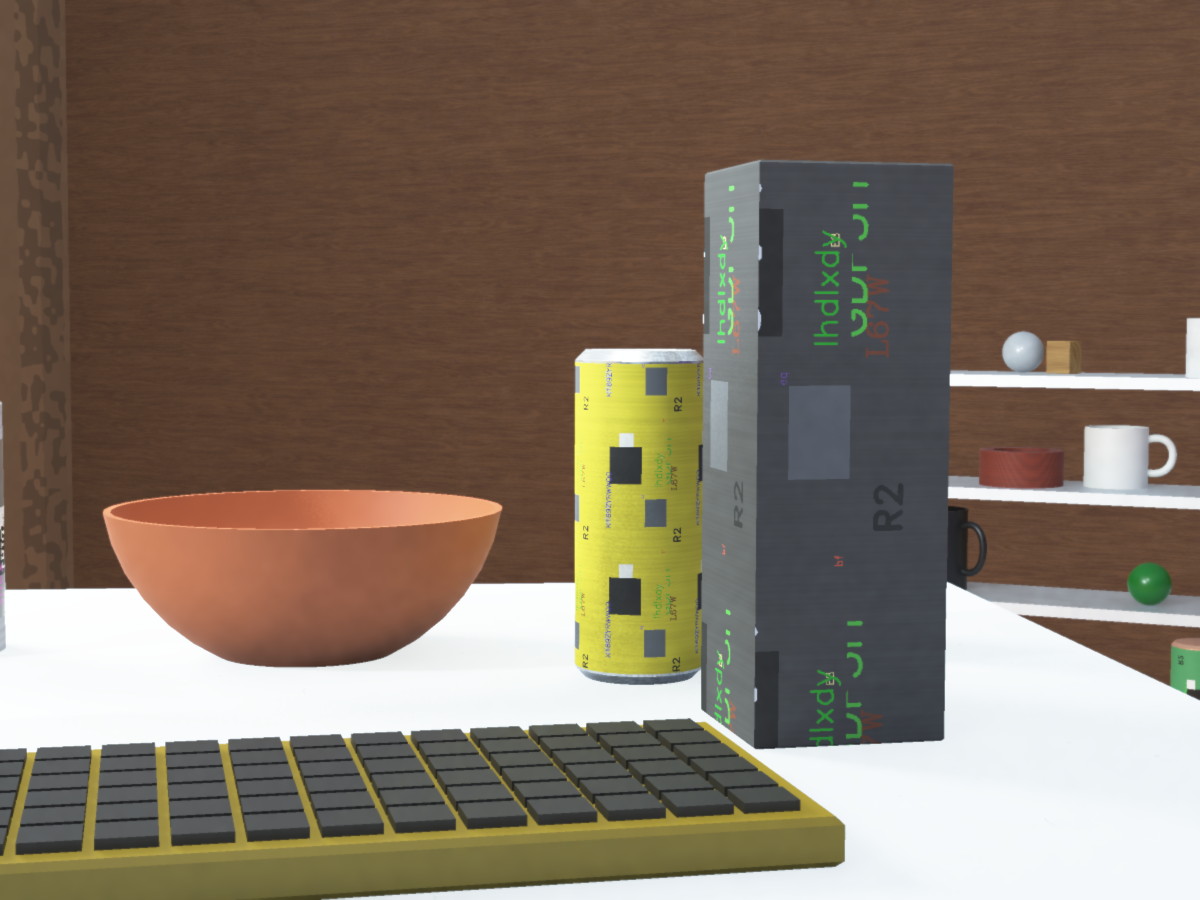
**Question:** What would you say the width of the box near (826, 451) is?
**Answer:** 9.2 centimetres

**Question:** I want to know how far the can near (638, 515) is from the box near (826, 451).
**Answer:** 12.9 centimetres

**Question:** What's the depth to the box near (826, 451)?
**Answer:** 67.6 centimetres

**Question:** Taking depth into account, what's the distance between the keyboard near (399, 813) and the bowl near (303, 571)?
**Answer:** 27.2 centimetres

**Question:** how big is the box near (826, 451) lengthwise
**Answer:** 20.0 centimetres

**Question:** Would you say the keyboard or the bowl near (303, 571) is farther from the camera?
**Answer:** The bowl

